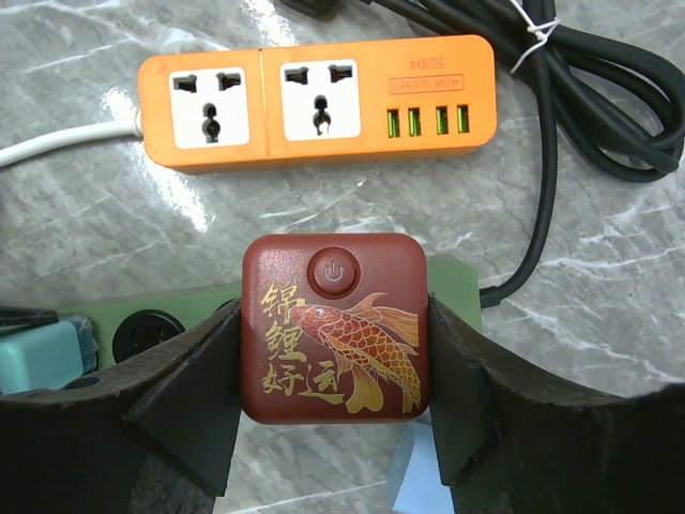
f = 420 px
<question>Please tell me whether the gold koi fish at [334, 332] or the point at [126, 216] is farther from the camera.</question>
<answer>the point at [126, 216]</answer>
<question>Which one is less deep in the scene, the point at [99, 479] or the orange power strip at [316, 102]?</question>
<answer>the point at [99, 479]</answer>
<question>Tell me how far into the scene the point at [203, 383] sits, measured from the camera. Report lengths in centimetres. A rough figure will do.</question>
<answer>10cm</answer>
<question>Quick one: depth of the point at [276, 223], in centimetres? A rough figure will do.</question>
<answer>22cm</answer>
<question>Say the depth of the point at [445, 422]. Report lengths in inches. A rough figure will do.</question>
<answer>4in</answer>
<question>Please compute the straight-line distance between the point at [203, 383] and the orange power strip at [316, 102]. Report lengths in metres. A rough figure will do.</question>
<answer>0.13m</answer>
